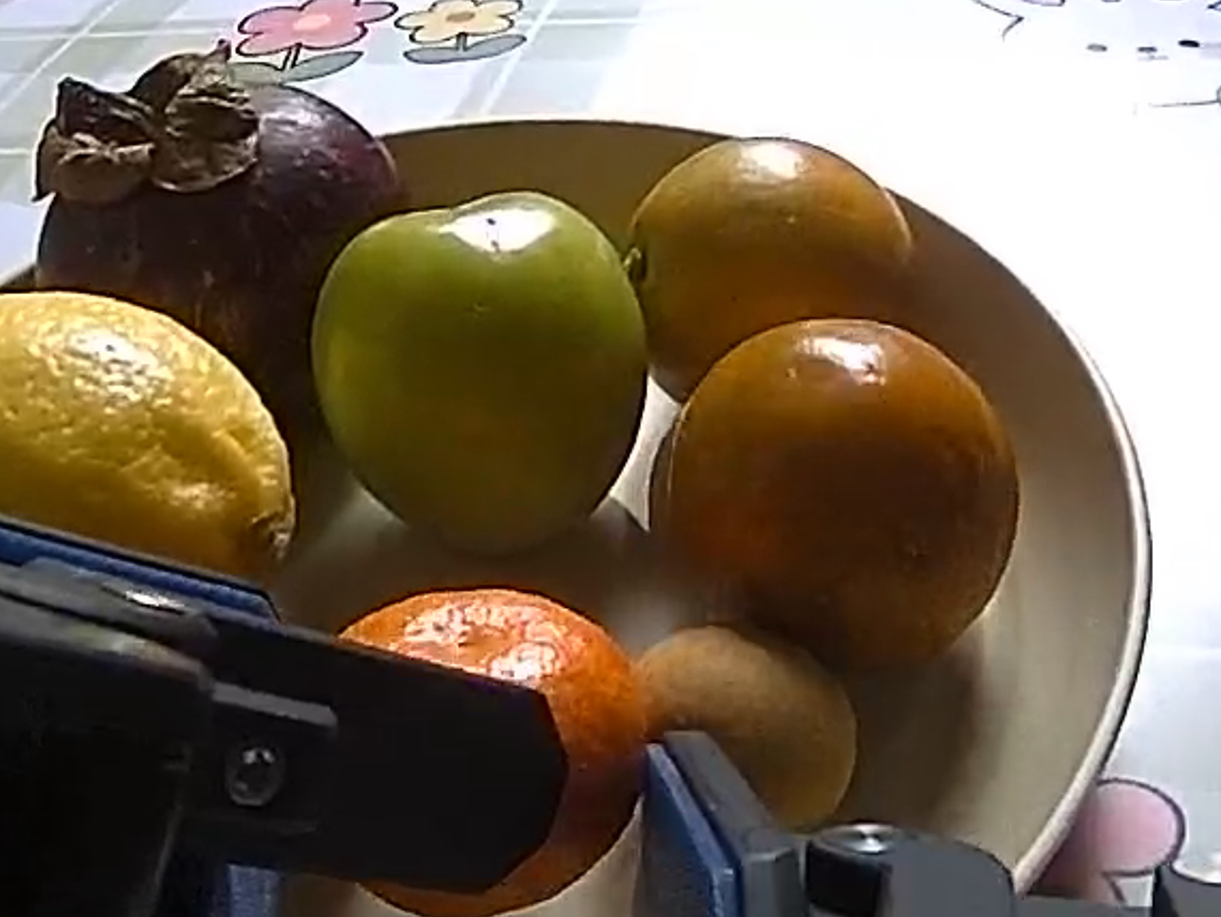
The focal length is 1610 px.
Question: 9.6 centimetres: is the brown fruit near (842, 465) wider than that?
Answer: no

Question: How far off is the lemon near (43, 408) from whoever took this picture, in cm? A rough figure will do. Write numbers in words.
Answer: eighteen centimetres

